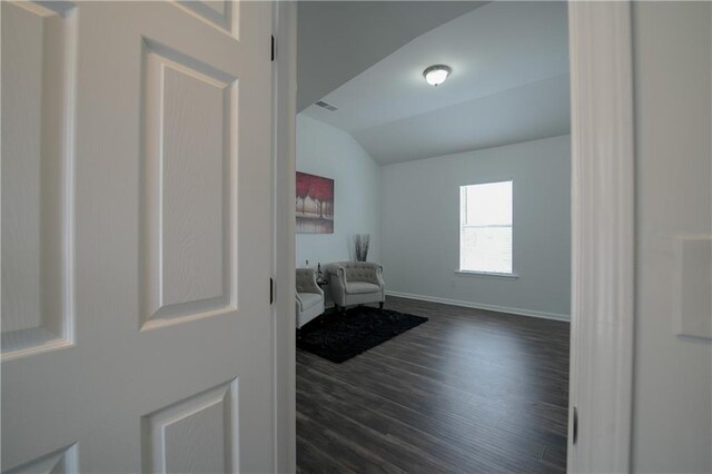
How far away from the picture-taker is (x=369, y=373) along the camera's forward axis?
2756 millimetres

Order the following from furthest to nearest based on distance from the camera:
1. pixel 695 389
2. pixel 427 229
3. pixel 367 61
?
pixel 427 229 > pixel 367 61 > pixel 695 389

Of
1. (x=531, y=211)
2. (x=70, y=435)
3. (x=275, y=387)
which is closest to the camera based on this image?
(x=70, y=435)

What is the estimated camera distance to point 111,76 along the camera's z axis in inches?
23.6

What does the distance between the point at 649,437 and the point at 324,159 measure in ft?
16.3

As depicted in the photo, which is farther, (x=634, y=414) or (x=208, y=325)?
(x=208, y=325)

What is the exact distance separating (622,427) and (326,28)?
2.25 metres

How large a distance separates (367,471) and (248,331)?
1.29 meters

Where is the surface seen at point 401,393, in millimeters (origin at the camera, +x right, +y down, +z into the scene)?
(367, 1274, 2400)

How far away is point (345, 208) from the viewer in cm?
548

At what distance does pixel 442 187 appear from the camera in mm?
5551

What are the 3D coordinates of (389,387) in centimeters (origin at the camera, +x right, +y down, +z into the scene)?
(29, 127, 249)

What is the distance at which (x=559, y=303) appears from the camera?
4449 mm

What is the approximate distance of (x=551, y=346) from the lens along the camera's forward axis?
3.42m

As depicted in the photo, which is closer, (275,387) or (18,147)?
(18,147)

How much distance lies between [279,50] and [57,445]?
1.15 m

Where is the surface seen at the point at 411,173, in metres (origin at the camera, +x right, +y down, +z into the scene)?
(1.11, -1.29, 5.93)

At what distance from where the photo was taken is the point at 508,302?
488 cm

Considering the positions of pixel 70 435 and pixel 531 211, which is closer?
pixel 70 435

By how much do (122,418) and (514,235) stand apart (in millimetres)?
5242

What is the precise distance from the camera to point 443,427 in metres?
1.96

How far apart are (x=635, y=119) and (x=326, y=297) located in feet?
15.8

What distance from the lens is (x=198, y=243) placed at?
2.47ft
